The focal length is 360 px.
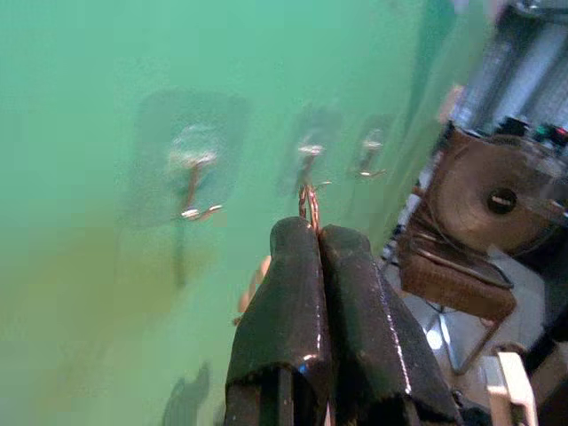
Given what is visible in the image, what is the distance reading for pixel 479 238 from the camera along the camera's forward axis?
923 millimetres

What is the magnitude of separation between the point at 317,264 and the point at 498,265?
1.05 meters

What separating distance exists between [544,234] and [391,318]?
1036 mm

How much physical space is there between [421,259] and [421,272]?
0.03m

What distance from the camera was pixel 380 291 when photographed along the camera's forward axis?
0.222 feet

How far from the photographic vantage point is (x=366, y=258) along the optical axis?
77 mm

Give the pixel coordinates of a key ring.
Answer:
[311, 201]

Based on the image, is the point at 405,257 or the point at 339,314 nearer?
the point at 339,314

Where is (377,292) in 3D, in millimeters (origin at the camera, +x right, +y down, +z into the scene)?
(17, 15, 67)

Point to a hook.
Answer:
[194, 185]

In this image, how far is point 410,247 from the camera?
3.179 feet

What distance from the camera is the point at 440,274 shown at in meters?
0.92

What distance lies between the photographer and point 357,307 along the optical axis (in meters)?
0.07

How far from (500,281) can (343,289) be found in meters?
0.99

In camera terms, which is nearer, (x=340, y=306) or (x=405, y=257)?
(x=340, y=306)

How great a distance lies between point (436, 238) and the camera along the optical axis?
0.98 metres

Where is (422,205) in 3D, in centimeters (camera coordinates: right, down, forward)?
(37.0, -1.8, 98.5)

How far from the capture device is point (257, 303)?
6.7 cm
